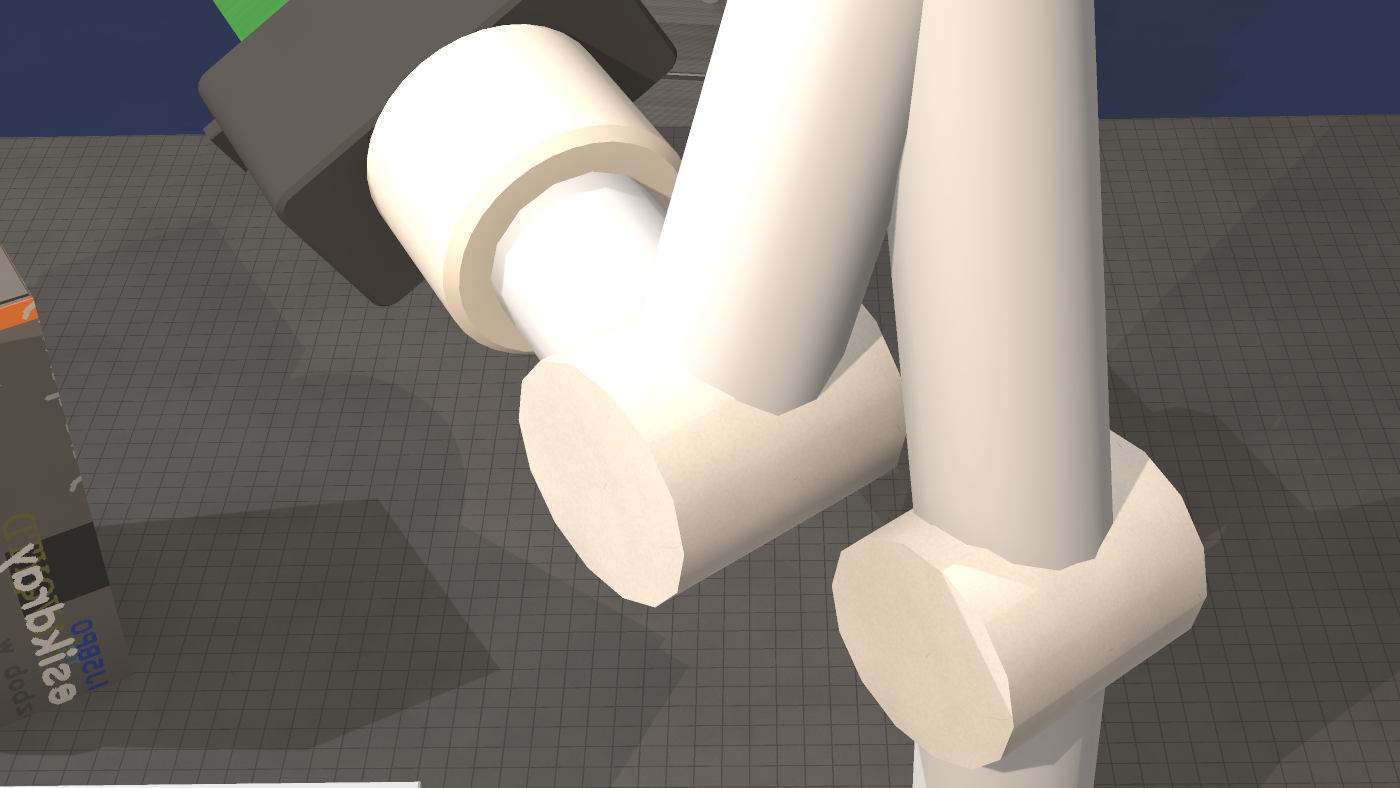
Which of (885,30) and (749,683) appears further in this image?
(749,683)

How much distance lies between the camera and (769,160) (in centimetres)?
44.1

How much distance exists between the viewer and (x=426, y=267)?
0.540 metres

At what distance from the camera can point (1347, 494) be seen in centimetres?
79.1

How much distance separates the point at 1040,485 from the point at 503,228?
14.5 centimetres

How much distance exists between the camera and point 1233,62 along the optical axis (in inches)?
102.59

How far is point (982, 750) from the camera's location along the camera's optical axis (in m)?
0.501

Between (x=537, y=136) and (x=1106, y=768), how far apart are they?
11.82 inches

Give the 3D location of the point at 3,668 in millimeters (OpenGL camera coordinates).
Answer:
(-227, -89, -706)

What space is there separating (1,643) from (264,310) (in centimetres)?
23.9

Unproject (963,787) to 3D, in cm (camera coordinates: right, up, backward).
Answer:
(6.5, -9.7, -53.6)

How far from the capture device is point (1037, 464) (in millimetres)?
476

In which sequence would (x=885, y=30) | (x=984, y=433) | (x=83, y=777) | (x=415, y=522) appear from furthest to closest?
(x=415, y=522) > (x=83, y=777) > (x=984, y=433) > (x=885, y=30)

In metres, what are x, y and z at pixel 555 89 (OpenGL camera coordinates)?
(-0.036, 0.075, -0.533)

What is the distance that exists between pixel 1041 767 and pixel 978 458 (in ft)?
0.307

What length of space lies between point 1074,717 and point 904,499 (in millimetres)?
279

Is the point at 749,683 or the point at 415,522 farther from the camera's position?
the point at 415,522

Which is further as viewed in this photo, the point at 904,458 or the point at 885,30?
the point at 904,458

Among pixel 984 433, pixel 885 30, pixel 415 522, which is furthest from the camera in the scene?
pixel 415 522

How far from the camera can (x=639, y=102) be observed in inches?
94.99

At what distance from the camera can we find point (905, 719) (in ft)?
1.717

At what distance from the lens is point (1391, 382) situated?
843 mm

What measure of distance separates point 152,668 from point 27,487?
0.094m
